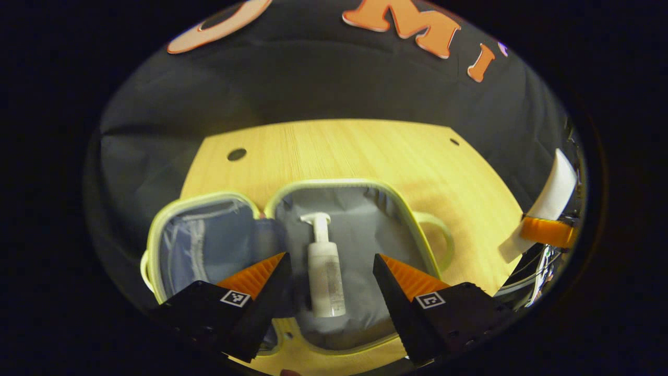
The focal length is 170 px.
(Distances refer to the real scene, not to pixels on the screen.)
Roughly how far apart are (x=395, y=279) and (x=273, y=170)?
1.169 feet

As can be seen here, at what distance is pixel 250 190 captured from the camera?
0.329m

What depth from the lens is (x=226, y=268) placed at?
0.176m

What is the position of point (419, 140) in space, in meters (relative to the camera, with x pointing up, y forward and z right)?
(0.215, 0.545, 0.325)

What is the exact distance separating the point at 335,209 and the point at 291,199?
0.253 feet

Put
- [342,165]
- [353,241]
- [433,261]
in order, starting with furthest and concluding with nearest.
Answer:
[342,165]
[353,241]
[433,261]

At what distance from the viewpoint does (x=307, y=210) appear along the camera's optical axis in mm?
280

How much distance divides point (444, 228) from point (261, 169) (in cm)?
45.2

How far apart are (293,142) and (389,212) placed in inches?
13.22

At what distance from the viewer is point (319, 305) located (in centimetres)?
16.4

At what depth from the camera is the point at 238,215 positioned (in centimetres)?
23.1

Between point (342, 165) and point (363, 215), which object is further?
point (342, 165)

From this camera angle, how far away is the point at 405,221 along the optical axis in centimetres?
24.1

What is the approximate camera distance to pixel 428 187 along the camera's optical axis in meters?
0.392

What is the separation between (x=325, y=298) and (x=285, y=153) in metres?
0.381

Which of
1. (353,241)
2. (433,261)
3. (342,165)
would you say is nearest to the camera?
(433,261)

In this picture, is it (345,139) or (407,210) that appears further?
(345,139)

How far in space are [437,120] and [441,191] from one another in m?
0.467

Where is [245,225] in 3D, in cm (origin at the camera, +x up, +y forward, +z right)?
(-5.9, 22.0, -13.2)

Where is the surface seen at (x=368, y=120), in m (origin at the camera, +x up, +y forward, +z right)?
(0.303, 0.578, 0.134)

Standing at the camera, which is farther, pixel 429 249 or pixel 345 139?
pixel 345 139

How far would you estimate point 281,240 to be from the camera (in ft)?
0.723

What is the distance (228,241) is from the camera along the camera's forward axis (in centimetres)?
20.3
